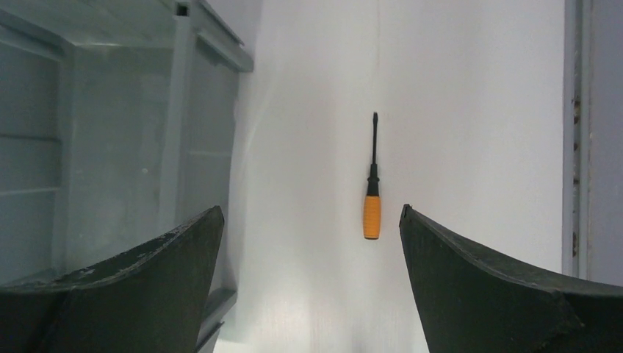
**Next, the distance between pixel (410, 82) and pixel (585, 120). I need it in centimetres. Tell me briefly.**
Just about 21.4 cm.

**Pixel (565, 31) is how far from the camera, in centimetres? Tell me briefly.**
Around 37.8 cm.

**Relative to pixel (528, 287), how far back does pixel (411, 129) sit, in centimetres? Answer in a sentence.**
Pixel (411, 129) is farther by 34.1 cm.

**Checking: how far is pixel (410, 82) from my camera right now, in centimetres? Tell me briefly.**
About 40.2 cm from the camera.

**Estimate the distance from the camera to pixel (496, 158). I need it in centimetres. Tell me briefly.**
Close to 39.3 cm.

